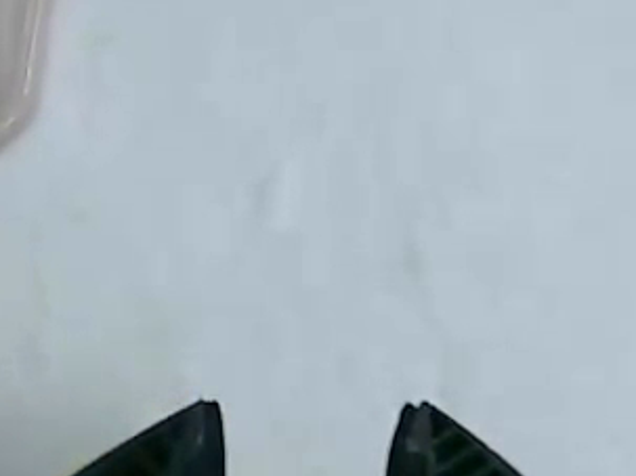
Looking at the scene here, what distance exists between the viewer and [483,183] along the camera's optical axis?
0.789 feet

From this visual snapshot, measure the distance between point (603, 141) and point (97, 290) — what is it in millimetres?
131

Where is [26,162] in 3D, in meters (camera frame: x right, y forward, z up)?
(-0.072, 0.234, 0.019)

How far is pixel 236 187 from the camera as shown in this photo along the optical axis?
23.6cm

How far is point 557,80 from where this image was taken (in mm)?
253

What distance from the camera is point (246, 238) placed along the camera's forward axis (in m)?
0.23

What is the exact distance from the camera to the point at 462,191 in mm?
239

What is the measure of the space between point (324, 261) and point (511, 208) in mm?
48

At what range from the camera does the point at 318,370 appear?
220mm

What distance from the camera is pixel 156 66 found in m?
0.25

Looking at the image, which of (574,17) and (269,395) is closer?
(269,395)

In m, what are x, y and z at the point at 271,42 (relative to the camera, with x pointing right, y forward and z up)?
(-0.012, 0.251, 0.050)

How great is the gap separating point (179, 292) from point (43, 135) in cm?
5.4

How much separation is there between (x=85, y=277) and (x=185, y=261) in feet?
0.08

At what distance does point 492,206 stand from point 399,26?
5.5 cm

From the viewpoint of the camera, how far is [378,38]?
25.4cm

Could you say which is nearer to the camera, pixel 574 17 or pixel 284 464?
pixel 284 464

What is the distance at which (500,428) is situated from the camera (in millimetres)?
218

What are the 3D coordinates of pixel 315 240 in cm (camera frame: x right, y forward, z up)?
(-0.1, 23.2, -0.1)

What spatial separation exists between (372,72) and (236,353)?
0.08m
